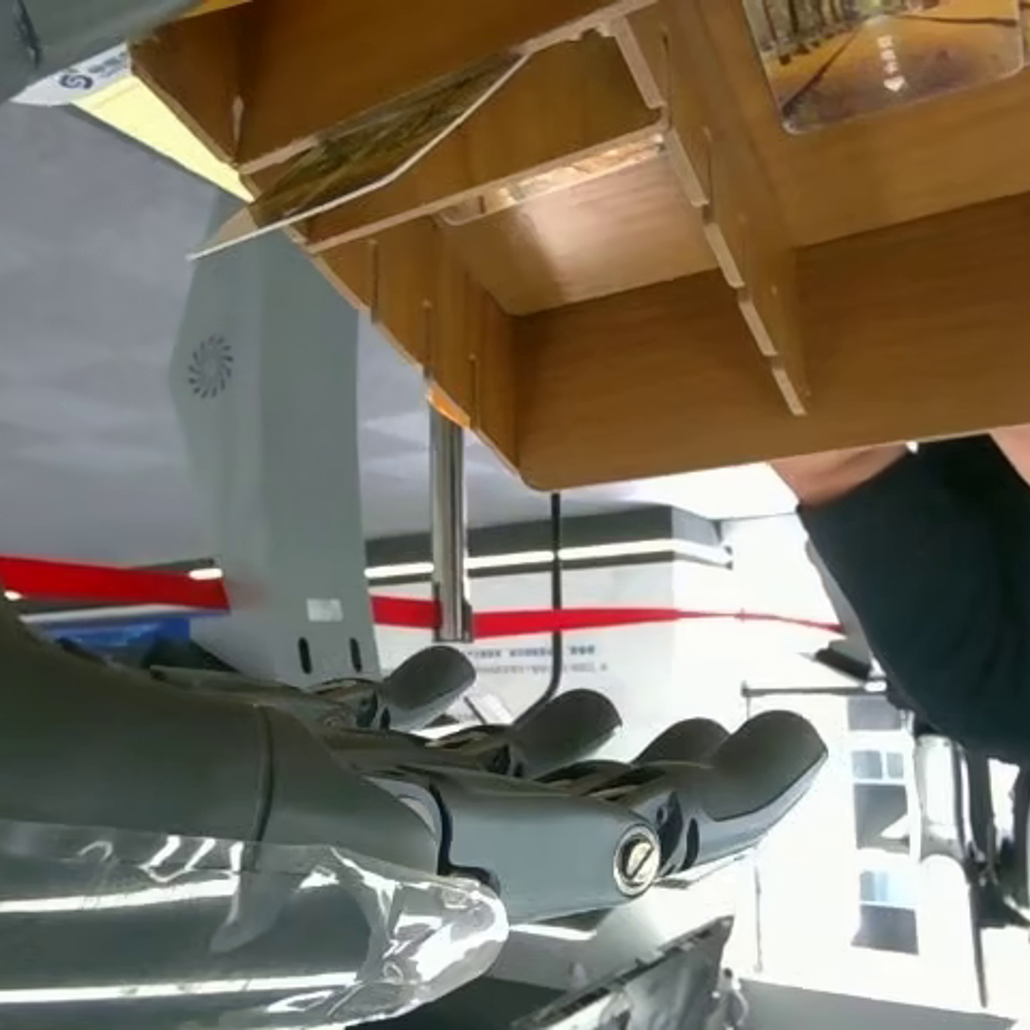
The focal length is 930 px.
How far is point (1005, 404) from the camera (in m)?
0.242
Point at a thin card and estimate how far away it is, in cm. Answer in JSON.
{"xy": [857, 54], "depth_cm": 21.9}
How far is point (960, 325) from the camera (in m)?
0.251
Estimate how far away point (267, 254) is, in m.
1.277
